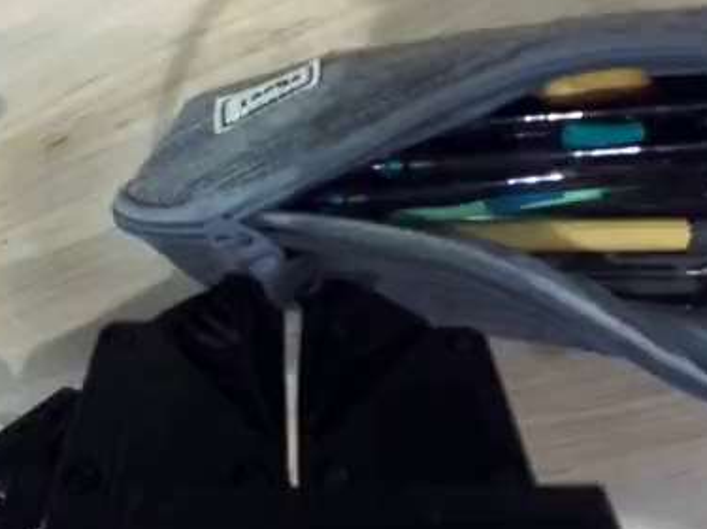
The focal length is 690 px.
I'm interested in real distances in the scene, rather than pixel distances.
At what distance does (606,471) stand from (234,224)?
18.4cm

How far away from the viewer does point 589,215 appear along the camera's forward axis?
22.2 cm

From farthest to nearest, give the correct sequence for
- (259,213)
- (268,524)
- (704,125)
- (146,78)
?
(146,78)
(704,125)
(259,213)
(268,524)

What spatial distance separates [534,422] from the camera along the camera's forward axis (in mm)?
277

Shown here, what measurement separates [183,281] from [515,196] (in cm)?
13.4

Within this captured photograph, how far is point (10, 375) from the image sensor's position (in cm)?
29.2

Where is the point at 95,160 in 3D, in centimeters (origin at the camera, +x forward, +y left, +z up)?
(26.5, 10.3, 4.1)

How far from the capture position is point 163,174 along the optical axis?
0.205 meters

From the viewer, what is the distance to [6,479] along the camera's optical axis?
0.179m

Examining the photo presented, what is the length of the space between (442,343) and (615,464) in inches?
6.56

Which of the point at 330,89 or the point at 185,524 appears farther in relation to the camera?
the point at 330,89

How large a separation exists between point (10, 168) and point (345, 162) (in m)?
0.167

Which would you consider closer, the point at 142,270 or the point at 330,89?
the point at 330,89

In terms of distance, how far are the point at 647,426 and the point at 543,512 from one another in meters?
0.191

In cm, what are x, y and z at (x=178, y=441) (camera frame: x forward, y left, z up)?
(11.6, 3.0, -3.0)

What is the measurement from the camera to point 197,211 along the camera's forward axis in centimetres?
18.3

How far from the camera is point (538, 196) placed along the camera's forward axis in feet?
0.712

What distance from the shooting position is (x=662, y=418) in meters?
0.272

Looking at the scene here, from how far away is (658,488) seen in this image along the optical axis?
279 mm

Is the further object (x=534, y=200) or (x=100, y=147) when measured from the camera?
(x=100, y=147)

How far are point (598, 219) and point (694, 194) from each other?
0.030m

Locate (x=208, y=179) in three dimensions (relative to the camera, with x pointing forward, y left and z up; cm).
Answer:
(19.0, 4.1, 2.4)

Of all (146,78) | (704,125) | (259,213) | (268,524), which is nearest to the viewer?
(268,524)
